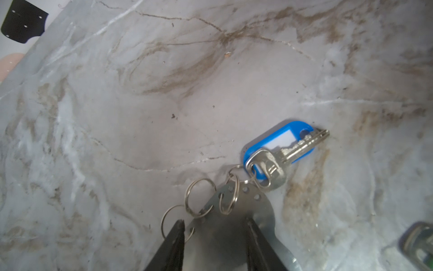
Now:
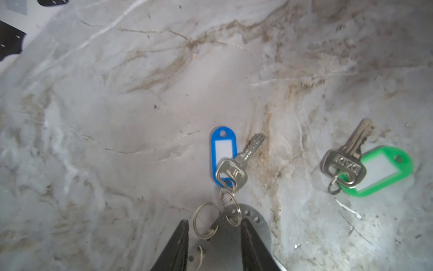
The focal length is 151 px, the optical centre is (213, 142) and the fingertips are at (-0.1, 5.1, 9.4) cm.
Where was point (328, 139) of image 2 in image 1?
[419, 205]
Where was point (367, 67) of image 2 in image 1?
out of view
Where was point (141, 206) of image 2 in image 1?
[147, 237]
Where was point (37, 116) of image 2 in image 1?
[51, 109]
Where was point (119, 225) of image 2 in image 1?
[122, 252]
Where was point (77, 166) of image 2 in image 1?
[85, 173]
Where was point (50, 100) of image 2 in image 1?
[64, 93]
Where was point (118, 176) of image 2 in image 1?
[125, 194]
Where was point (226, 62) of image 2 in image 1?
[270, 66]
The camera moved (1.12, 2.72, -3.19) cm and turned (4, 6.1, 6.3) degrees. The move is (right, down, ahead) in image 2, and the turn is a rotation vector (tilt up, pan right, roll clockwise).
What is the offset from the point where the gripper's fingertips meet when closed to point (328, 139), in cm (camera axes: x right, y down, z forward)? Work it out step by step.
Match in image 1: (419, 205)
Lens distortion: small
With the camera's turn undone = (419, 205) rotated by (-4, -6.1, -6.3) degrees = (388, 189)
Parallax in x = 388 - 328 = 60 px
Pixels from centre = 388 - 213 = 175 px
Depth = (focal length * move right - pixels from centre * move ahead) / parallax = (151 * 1.12 - 175 * (-3.19)) / 60 = (169.12 - (-558.25)) / 60 = 727.37 / 60 = 12.1 cm
Right of the camera = (x - centre x) * depth / focal length = (328 - 213) * 12.1 / 151 = 9.2 cm
Down from the camera = (y - centre y) * depth / focal length = (139 - 142) * 12.1 / 151 = -0.2 cm
Offset = (right, down, depth) - fingertips = (9.2, -0.2, 12.1) - (-0.1, 5.1, 9.4) = (9.3, -5.3, 2.7) cm
If I closed now, would that point be between the fingertips? no
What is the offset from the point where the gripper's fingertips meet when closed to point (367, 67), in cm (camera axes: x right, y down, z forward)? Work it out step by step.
Match in image 1: out of view, so can't triangulate
Depth by eye ≈ 12.6 cm
Right of the camera ≈ 12.9 cm
Down from the camera ≈ -5.9 cm
Offset = (right, down, depth) - fingertips = (12.9, -5.9, 12.6) - (-0.1, 5.1, 9.4) = (13.0, -11.0, 3.2) cm
If I closed now, would that point be between the fingertips? no
